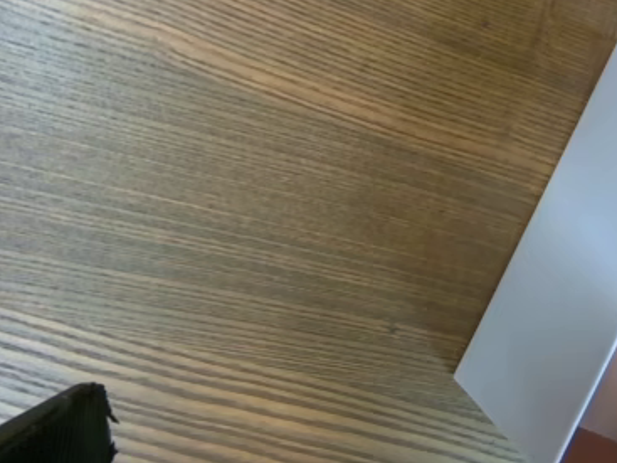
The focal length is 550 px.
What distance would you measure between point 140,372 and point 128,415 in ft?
0.066

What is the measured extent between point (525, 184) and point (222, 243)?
0.482 ft

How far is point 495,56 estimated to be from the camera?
0.813 feet

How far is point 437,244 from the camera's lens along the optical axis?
25.8 cm

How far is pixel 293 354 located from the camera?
10.19 inches

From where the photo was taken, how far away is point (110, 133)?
0.784ft

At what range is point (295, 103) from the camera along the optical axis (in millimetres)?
243

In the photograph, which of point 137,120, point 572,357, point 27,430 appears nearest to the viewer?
point 27,430

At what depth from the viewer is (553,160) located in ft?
0.844

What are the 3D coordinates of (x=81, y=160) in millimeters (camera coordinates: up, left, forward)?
(30, 94, 239)

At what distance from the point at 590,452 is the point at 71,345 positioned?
232 mm

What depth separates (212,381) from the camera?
0.257m

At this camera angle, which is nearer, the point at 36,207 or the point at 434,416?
the point at 36,207

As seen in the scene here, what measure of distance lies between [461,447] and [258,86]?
20.3cm

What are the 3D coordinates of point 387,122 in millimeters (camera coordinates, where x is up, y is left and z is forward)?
(50, -37, 248)

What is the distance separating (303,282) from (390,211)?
52mm

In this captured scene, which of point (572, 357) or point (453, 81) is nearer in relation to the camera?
point (572, 357)

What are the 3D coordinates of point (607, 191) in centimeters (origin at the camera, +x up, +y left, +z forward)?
(1.6, -12.2, 21.0)

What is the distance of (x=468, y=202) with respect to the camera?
0.256 meters

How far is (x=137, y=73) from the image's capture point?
0.236m

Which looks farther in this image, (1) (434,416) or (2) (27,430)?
(1) (434,416)

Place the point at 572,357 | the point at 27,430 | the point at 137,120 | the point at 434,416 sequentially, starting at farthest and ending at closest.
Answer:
the point at 434,416 > the point at 137,120 > the point at 572,357 > the point at 27,430

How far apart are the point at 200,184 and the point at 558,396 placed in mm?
168
